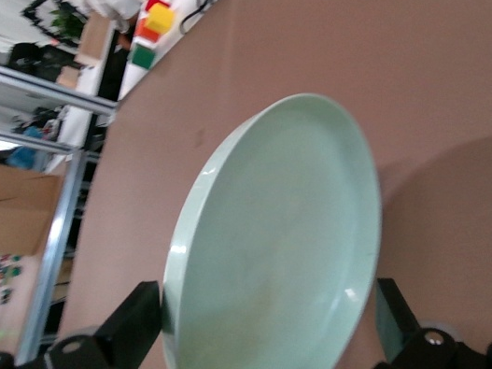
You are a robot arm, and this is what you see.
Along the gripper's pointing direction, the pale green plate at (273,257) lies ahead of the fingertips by 1.6 inches.
